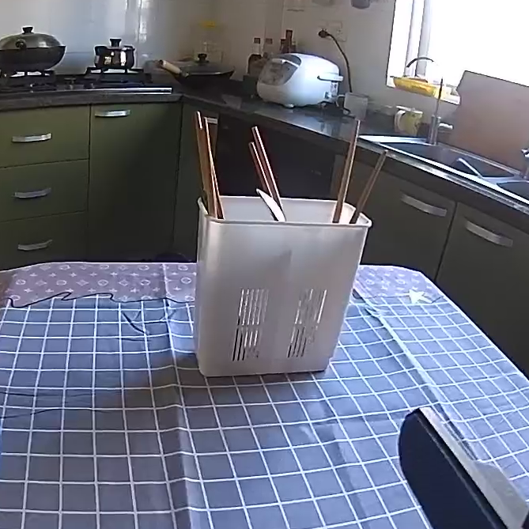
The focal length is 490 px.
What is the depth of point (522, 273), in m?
0.84
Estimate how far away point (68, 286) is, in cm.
58.9
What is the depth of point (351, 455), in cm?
37.1
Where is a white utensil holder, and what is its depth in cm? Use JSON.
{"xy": [278, 289], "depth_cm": 41.4}
